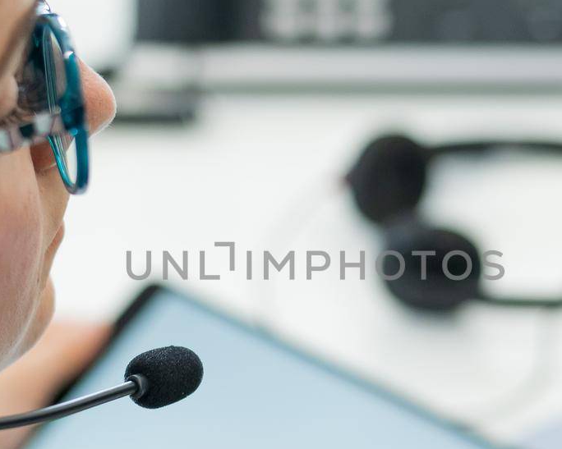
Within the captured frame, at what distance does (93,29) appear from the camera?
1.00 metres

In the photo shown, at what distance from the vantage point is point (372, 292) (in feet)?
2.65

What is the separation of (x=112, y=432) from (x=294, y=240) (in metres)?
0.23

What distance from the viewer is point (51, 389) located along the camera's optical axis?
0.72m

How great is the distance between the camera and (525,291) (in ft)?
2.62

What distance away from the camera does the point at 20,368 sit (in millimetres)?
725

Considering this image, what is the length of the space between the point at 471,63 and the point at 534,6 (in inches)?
2.5

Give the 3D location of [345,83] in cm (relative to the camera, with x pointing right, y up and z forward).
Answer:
(5, 11, 95)

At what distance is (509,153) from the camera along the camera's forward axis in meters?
0.89

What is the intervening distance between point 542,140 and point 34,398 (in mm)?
403

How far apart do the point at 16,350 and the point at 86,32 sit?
562mm

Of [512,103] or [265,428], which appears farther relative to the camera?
[512,103]

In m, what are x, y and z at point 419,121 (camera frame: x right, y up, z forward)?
(0.10, 0.08, 0.92)

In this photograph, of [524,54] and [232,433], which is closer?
[232,433]

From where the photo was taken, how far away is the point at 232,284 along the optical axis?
0.82 meters

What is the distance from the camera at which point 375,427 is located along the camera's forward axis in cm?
68

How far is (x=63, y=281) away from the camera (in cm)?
83

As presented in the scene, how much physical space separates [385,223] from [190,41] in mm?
224

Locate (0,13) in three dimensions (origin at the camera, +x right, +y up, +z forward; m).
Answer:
(-0.09, 0.06, 0.38)

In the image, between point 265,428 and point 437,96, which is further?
point 437,96

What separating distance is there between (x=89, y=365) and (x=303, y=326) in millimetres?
146
